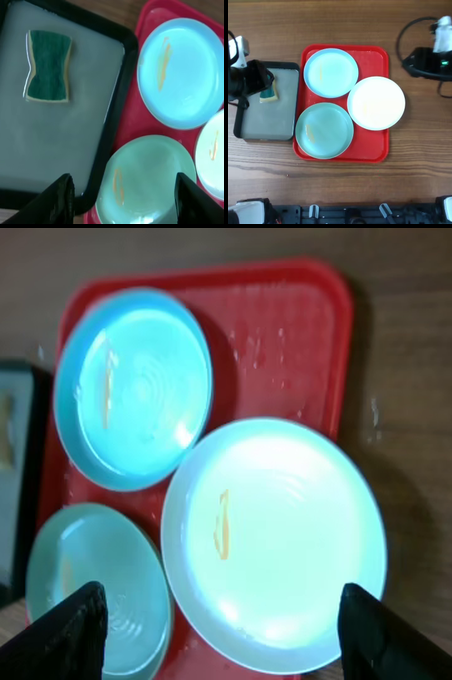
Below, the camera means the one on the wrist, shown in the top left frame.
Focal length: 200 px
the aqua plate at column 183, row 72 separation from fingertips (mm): 305
